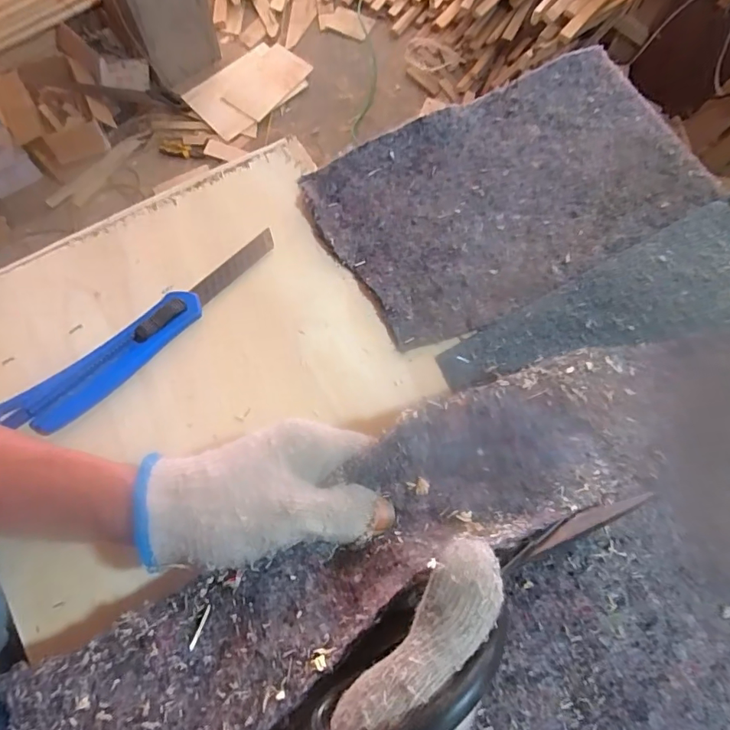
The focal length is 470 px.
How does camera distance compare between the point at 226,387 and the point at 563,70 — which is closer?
the point at 226,387

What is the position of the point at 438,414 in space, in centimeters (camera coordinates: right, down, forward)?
(4.1, 2.8, 26.3)

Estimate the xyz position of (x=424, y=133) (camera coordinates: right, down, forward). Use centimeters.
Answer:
(4.9, -19.3, 39.1)

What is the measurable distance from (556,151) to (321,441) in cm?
32.0

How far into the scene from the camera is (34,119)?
1513mm

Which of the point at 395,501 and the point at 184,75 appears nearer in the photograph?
the point at 395,501

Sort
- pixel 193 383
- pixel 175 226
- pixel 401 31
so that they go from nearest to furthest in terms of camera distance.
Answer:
1. pixel 193 383
2. pixel 175 226
3. pixel 401 31

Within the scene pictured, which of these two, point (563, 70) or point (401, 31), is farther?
point (401, 31)

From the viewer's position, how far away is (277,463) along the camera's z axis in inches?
9.40

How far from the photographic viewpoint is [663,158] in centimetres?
39.9

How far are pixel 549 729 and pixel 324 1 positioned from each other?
2.134 metres

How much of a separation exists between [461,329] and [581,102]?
23.8 centimetres

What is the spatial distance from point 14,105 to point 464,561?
201.4cm

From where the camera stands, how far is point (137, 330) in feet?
1.089

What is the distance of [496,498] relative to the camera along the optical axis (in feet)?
0.817

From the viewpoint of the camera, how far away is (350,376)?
0.346m

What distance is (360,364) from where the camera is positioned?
34.8 cm

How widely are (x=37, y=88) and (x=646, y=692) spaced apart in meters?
2.039

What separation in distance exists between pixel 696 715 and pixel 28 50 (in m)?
2.233

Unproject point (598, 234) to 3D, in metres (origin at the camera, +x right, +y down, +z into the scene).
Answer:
(0.185, -0.104, 0.377)

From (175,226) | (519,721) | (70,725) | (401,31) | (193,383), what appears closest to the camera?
(70,725)

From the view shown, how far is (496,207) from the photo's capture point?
379mm

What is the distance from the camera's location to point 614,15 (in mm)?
1443
